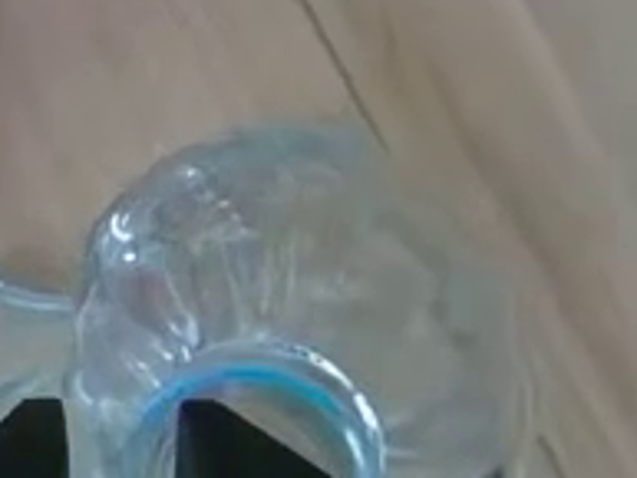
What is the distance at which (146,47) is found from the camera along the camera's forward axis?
0.606 ft

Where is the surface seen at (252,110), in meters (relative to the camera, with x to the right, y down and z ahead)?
(-0.012, -0.022, 0.184)

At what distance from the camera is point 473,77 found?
0.323 m

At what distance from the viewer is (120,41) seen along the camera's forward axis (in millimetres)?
185

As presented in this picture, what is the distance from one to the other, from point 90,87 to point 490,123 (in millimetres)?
163

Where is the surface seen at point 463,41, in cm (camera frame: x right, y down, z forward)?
(3.8, -5.6, 32.2)

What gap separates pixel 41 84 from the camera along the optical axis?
18.7cm

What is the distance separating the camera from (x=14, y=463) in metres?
0.084

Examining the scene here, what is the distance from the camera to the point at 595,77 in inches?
12.63

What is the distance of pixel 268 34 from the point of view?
183 mm

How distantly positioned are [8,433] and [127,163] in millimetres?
102

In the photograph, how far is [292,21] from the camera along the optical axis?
182 millimetres

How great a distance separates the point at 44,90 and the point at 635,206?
191mm

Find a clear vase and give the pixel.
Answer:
(295, 337)
